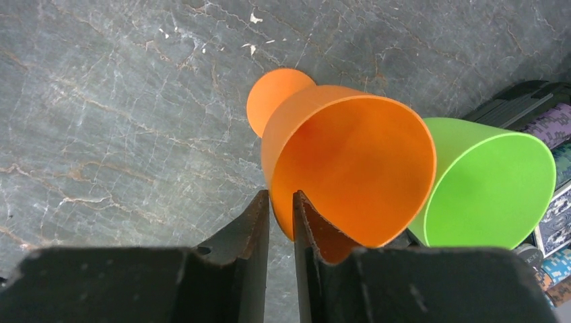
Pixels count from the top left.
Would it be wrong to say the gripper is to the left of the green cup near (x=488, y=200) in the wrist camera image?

No

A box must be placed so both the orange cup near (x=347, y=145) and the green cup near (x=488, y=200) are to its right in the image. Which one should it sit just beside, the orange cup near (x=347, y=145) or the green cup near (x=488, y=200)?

The orange cup

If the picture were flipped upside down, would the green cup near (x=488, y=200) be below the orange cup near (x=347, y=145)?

No

